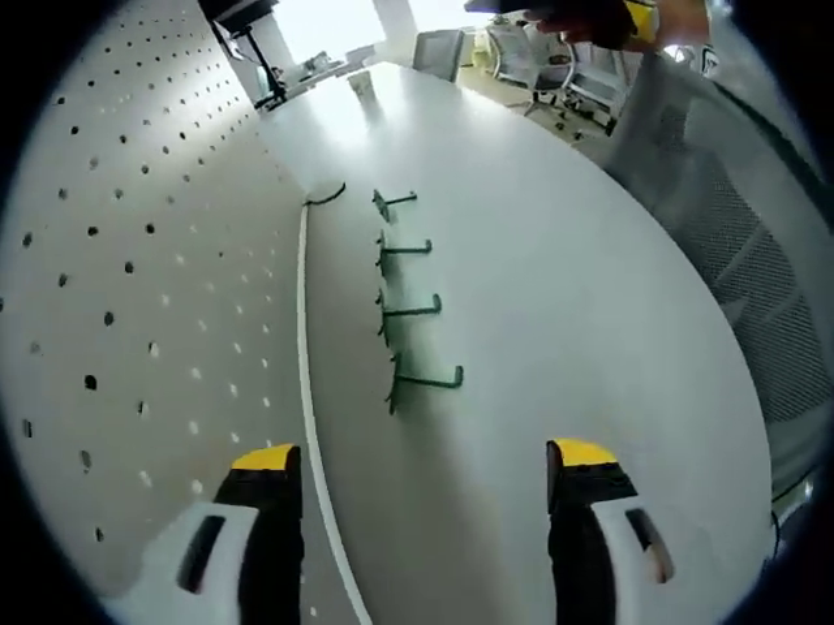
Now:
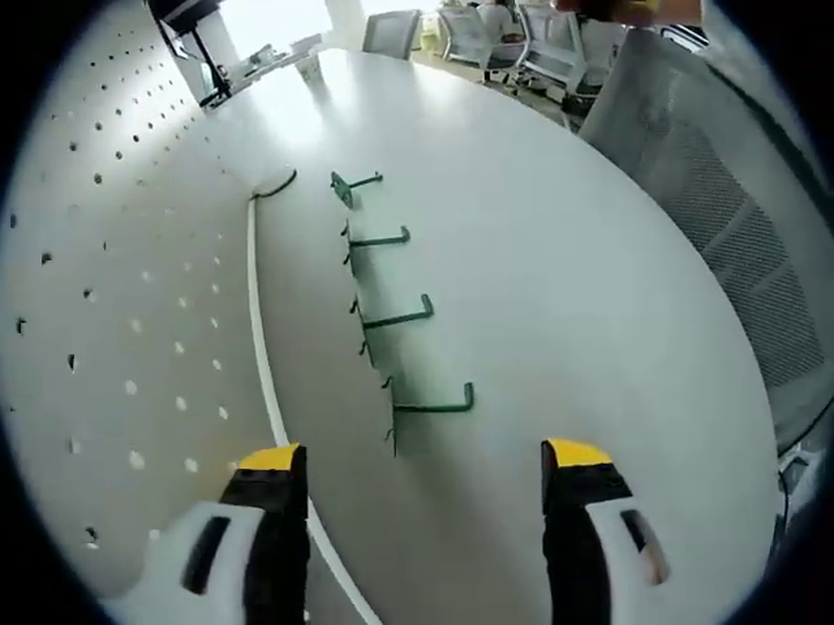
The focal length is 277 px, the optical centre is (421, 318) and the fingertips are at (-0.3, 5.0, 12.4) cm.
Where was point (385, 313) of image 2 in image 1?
[403, 306]
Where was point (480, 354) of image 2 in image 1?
[478, 347]
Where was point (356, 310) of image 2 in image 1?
[380, 302]
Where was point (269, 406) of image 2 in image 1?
[303, 393]
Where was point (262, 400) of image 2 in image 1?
[298, 388]
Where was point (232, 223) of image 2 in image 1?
[287, 224]
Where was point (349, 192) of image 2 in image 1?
[386, 208]
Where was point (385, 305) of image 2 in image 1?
[404, 300]
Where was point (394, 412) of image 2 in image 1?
[396, 380]
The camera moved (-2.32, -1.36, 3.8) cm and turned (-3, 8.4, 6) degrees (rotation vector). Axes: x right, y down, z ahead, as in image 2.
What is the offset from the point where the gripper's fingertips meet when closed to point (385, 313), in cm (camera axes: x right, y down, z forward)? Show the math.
In image 1: (403, 306)
Lens distortion: small
With the camera's turn undone = (403, 306) rotated by (3, -8.4, -6) degrees = (359, 295)
Parallax in x = 359 − 385 = -26 px
Pixels from centre = 359 − 421 = -62 px
Depth = (focal length × move right − pixels from centre × move ahead) / parallax = (277 × (-2.32) − (-62) × 3.8) / (-26) = (-642.64 − (-235.6)) / (-26) = -407.04 / (-26) = 15.7 cm
Right of the camera = (x − centre x) × depth / focal length = (385 − 421) × 15.7 / 277 = -2.0 cm
Down from the camera = (y − centre y) × depth / focal length = (313 − 318) × 15.7 / 277 = -0.3 cm
From the fingertips = (right, down, depth) − fingertips = (-2.0, -0.3, 15.7) − (-0.3, 5.0, 12.4) = (-1.7, -5.3, 3.3) cm
Would closing now pinch that exact spot? no
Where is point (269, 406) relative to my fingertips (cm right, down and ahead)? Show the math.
In image 1: (303, 393)
Lens distortion: too large to triangulate
Depth by eye ≈ 14.2 cm
Right of the camera ≈ -9.2 cm
Down from the camera ≈ 5.3 cm
From the fingertips = (right, down, depth) − fingertips = (-9.2, 5.3, 14.2) − (-0.3, 5.0, 12.4) = (-8.9, 0.3, 1.8) cm
Would closing now pinch that exact spot? no
